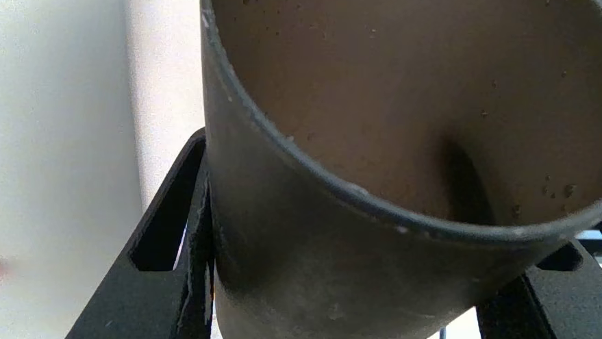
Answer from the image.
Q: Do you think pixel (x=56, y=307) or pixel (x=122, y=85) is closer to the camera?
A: Pretty sure it's pixel (x=122, y=85).
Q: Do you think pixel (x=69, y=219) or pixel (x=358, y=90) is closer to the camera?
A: Pretty sure it's pixel (x=69, y=219).
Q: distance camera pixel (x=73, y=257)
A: I'd say 12.8 centimeters.
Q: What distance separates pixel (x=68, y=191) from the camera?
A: Somewhere near 11.5 centimeters.
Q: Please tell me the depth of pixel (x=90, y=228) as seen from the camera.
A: It's 12.7 centimeters away.
